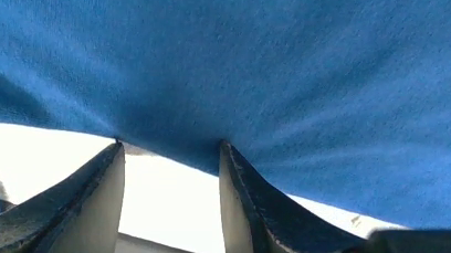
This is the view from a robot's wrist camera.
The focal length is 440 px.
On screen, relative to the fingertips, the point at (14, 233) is lower.
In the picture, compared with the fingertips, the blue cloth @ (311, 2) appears higher.
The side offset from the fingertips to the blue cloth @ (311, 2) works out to 3 cm right.
